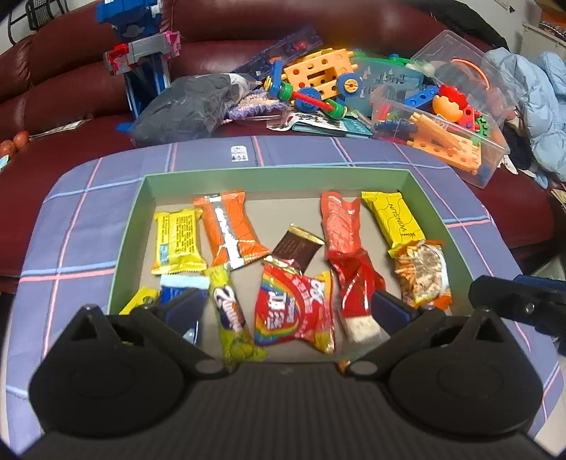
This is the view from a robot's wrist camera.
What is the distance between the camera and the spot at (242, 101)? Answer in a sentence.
Relative to the camera, the spot at (242, 101) sits at a depth of 58.3 centimeters.
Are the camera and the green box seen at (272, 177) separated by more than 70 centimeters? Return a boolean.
false
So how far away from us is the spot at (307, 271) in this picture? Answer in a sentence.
The depth of the spot at (307, 271) is 29.5 centimeters.
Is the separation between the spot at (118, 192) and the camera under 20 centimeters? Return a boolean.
false
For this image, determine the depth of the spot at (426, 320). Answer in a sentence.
The distance from the camera to the spot at (426, 320) is 8.1 centimeters.
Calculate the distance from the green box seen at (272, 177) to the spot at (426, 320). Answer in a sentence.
The estimated distance from the spot at (426, 320) to the green box seen at (272, 177) is 28.4 centimeters.
